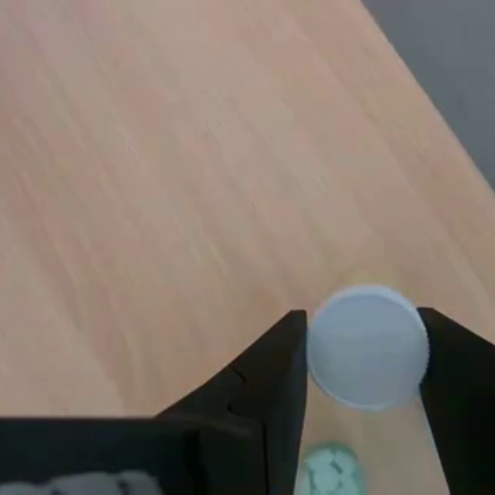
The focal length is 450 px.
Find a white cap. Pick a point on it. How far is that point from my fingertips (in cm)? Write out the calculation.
Where the fingertips would meet: at (358, 326), depth ~ 10.9 cm
White cap: at (366, 330), depth ~ 9.2 cm
Forward = object depth - fingertip depth = 9.2 - 10.9 = -1.7 cm
Right of the fingertips ~ 0.0 cm
Down from the fingertips ~ -0.2 cm
Straight-line distance = sqrt(forward**2 + right**2 + down**2) = sqrt((-1.7)**2 + 0.0**2 + (-0.2)**2) = 1.7 cm
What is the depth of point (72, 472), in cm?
3.6
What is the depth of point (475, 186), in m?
0.156
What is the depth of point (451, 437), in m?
0.081
